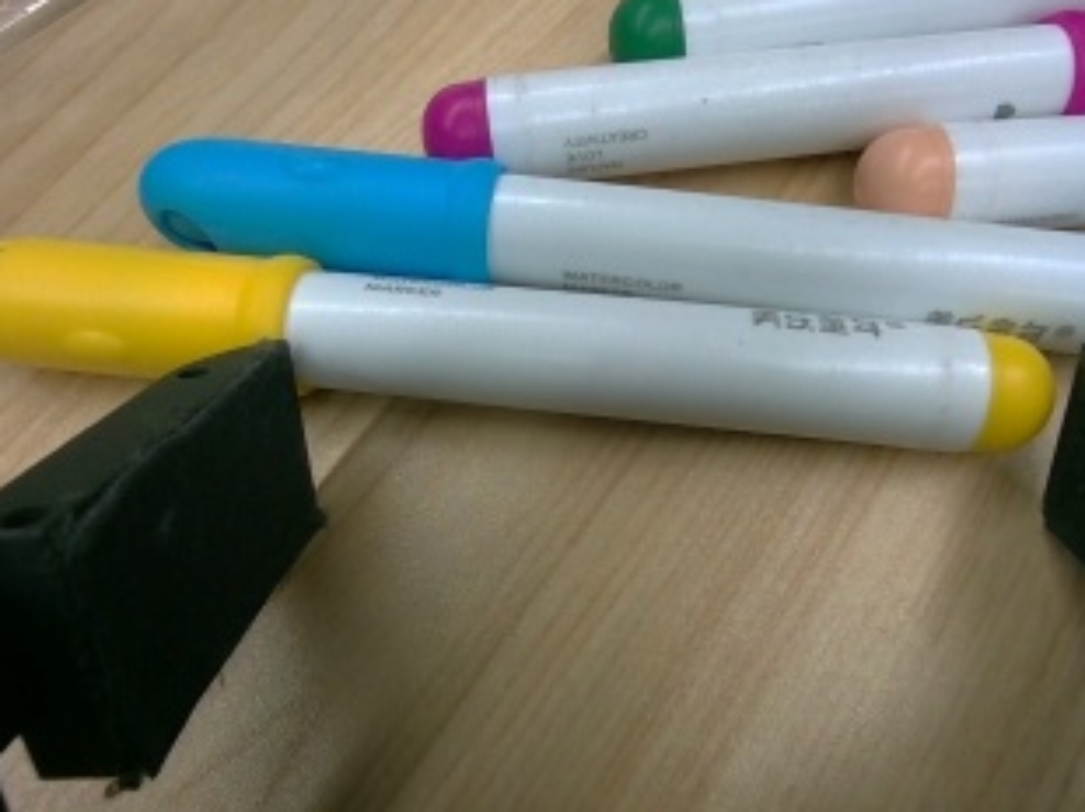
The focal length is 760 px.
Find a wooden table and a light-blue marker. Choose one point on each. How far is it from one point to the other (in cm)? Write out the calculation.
Wooden table: at (670, 670), depth: about 8.8 cm
Light-blue marker: at (670, 243), depth: about 9.3 cm
Offset in the image plane: about 5.0 cm
Depth offset = 9.3 - 8.8 = 0.5 cm
Distance = sqrt(offset in the image plane^2 + depth offset^2) = sqrt(5.0^2 + 0.5^2) = 5.0 cm
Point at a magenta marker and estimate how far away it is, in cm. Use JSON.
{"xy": [897, 85], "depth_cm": 10.3}
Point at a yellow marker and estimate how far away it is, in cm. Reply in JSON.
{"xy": [582, 348], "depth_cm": 8.7}
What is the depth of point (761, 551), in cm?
9.3
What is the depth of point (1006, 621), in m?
0.09
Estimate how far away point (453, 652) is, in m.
0.09
